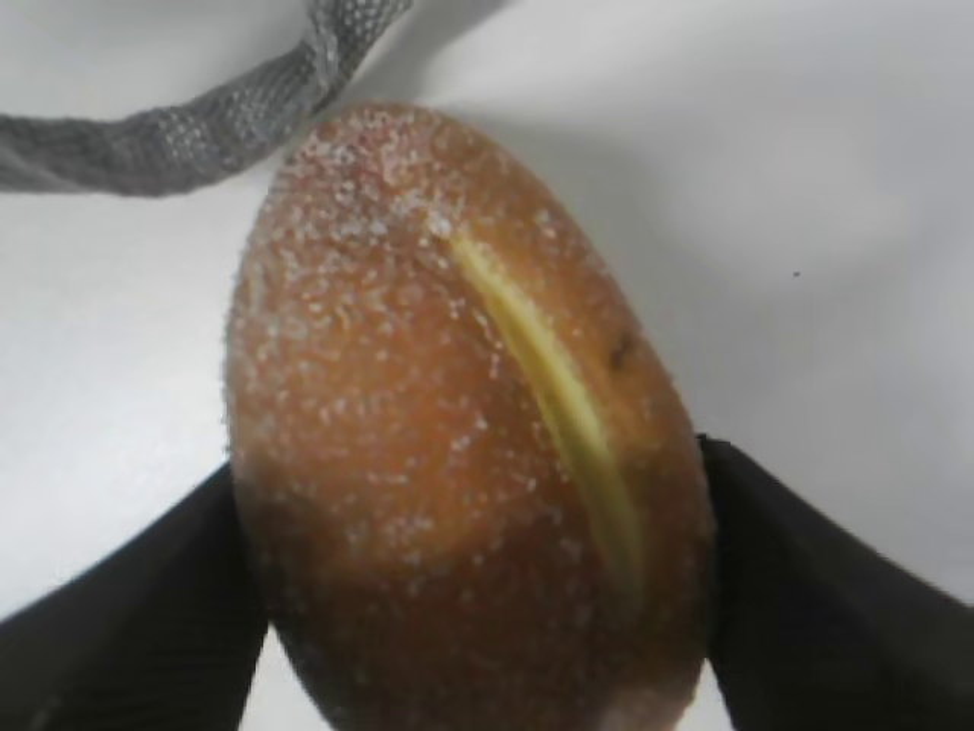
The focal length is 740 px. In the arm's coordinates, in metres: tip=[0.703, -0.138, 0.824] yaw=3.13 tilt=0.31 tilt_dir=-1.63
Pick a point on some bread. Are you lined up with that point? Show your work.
Bread: pixel (457, 427)
Where the gripper would land: (483, 494)
Offset right in the image ≈ -0.004 m
Offset up in the image ≈ 0.020 m
Image right, in the arm's axes = (cos(yaw), sin(yaw)) = (cos(3.13), sin(3.13)) = (-1.000, 0.012)
Image up, in the arm's axes = (-sin(yaw), cos(yaw)) = (-0.012, -1.000)
Move = offset right × image right + offset up × image up = -0.004 × (-1.000, 0.012) + 0.020 × (-0.012, -1.000) = (0.004, -0.020) m
Goal = tip + move = (0.703, -0.138) + (0.004, -0.020) = (0.707, -0.158) m
Distance to move = √(0.004² + (-0.020)²) = 0.02040 m
Lined up (within 0.02 m)? 0.02040 ≥ 0.02, so no
